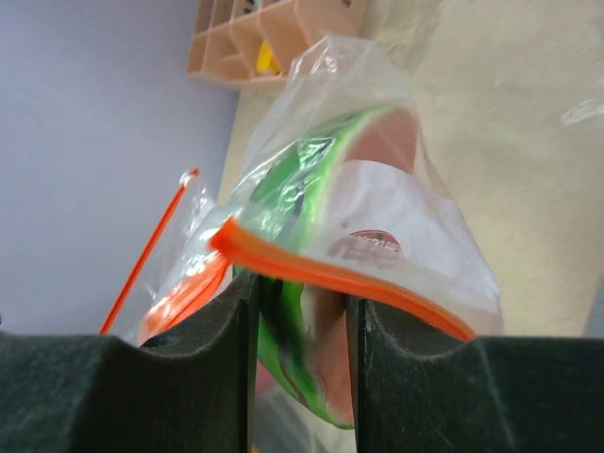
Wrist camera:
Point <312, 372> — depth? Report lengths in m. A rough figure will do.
0.12 meters
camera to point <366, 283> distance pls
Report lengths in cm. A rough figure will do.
11 centimeters
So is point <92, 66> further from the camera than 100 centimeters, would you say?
no
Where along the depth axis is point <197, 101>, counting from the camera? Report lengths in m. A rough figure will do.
0.66 meters
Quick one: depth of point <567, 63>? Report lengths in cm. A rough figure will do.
25 centimeters
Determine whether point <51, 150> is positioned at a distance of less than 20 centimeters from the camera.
no
